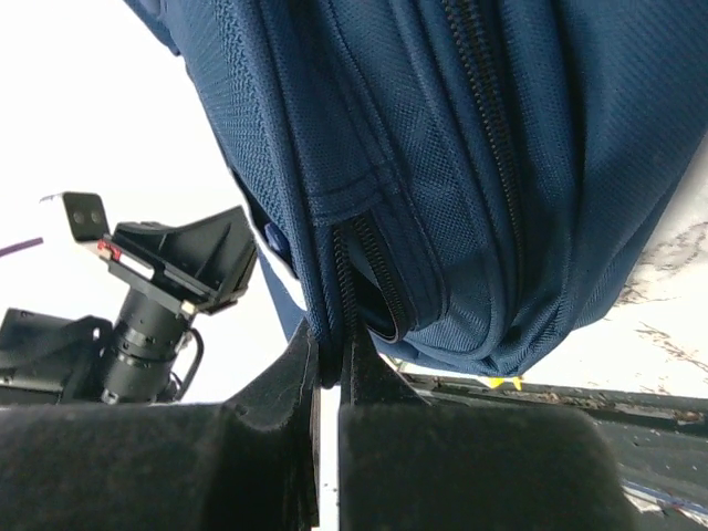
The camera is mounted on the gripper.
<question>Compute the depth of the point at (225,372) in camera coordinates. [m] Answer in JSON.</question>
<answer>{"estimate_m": 0.836}</answer>
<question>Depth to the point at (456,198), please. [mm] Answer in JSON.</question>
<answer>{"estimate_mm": 119}</answer>
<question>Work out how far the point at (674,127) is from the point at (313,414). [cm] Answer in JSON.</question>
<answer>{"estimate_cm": 11.7}</answer>
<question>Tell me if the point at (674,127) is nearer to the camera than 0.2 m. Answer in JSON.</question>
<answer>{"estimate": true}</answer>
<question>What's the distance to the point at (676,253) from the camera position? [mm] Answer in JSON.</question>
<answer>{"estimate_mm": 164}</answer>
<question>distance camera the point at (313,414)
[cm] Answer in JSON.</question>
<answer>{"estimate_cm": 9.6}</answer>
